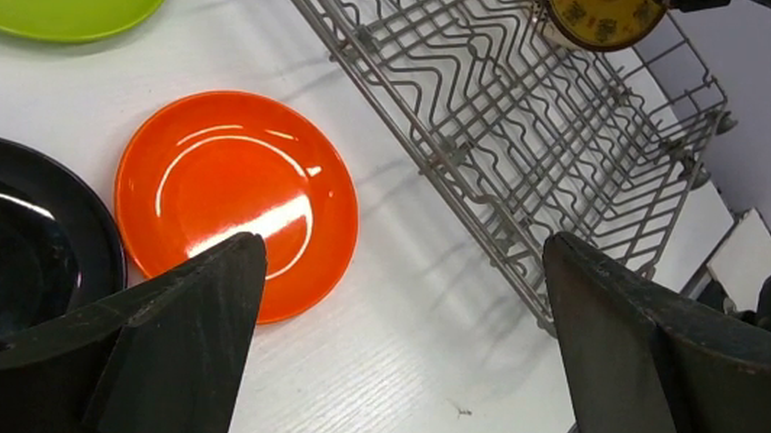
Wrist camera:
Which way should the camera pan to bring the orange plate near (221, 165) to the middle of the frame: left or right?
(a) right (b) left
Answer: b
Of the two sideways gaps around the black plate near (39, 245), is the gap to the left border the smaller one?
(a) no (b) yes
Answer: b
